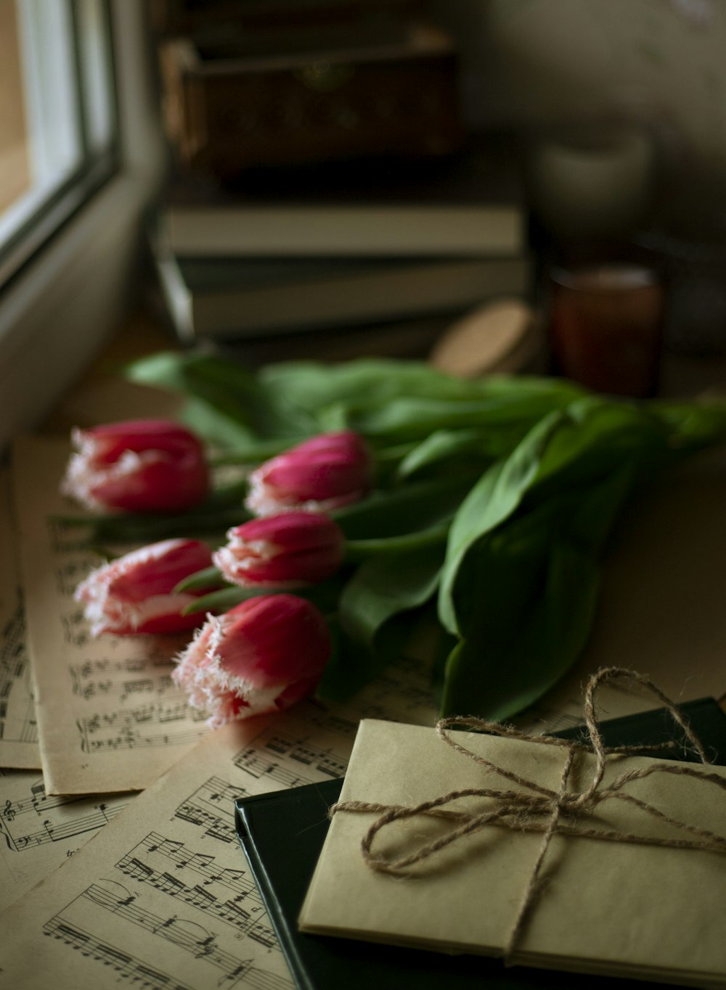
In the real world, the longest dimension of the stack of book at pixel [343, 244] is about 21 cm.
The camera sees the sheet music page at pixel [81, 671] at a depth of 63 cm.
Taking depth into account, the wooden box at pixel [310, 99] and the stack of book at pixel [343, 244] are 8 cm apart.
